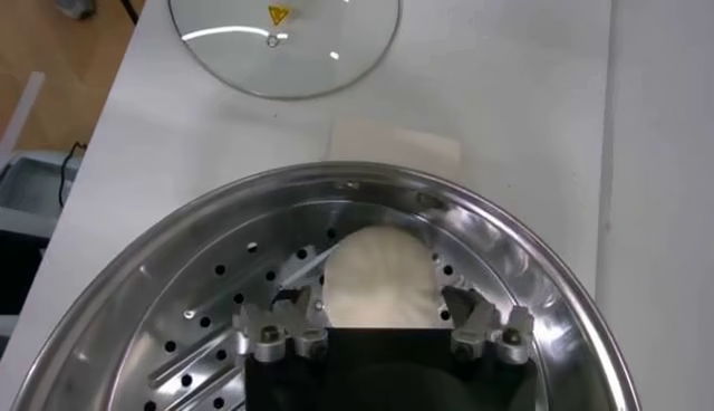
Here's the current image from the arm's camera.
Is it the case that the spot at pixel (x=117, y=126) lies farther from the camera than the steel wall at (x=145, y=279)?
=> yes
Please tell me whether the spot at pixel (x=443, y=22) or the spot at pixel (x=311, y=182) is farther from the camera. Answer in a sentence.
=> Of the spot at pixel (x=443, y=22) and the spot at pixel (x=311, y=182), the one with the larger depth is the spot at pixel (x=443, y=22).
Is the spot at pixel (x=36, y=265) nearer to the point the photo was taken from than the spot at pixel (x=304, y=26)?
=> no
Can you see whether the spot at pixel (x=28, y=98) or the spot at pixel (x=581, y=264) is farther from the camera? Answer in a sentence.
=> Between the spot at pixel (x=28, y=98) and the spot at pixel (x=581, y=264), the more distant from the lens is the spot at pixel (x=28, y=98).
